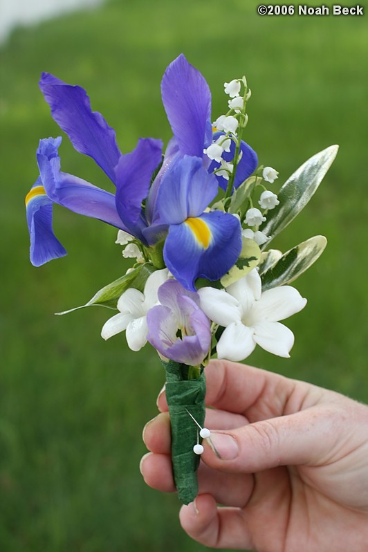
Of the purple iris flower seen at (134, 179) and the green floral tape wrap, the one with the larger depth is the green floral tape wrap.
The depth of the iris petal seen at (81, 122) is 454 mm.
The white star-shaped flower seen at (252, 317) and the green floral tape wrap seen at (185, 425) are 77 mm apart.
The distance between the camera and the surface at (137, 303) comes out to 478 mm.
